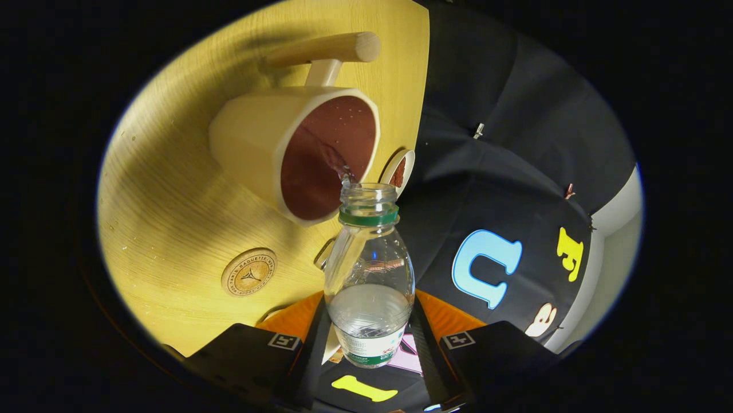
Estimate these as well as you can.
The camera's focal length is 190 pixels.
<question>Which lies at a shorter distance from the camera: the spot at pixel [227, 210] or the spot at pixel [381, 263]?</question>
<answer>the spot at pixel [381, 263]</answer>
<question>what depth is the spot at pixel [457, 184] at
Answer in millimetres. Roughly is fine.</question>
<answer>772mm</answer>
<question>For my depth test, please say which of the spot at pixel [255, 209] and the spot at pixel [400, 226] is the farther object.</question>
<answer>the spot at pixel [400, 226]</answer>
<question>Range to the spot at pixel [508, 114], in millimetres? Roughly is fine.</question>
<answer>613mm</answer>
